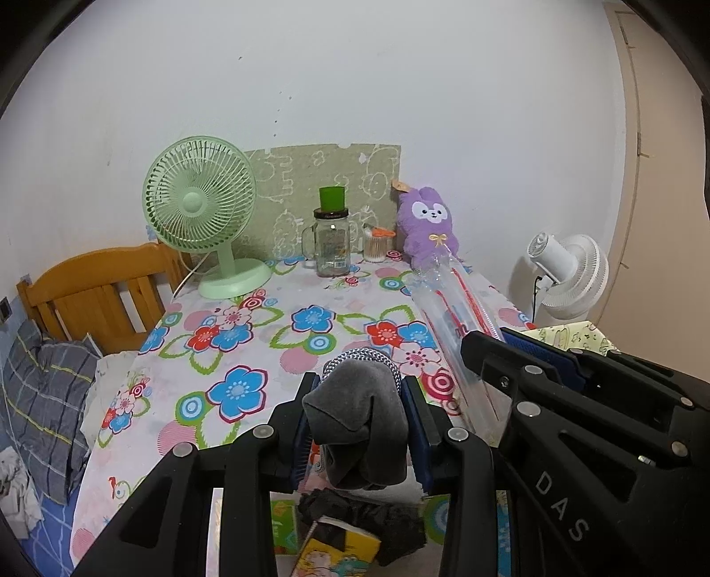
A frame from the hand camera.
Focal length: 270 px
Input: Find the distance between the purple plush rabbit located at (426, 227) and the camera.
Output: 22.9 in.
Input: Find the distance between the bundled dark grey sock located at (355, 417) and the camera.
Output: 3.2 in.
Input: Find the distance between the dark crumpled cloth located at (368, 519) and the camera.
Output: 6.4 in.
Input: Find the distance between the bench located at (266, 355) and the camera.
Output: 14.6 in.
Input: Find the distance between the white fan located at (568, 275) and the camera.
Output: 25.0 in.
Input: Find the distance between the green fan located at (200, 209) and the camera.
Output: 14.6 in.
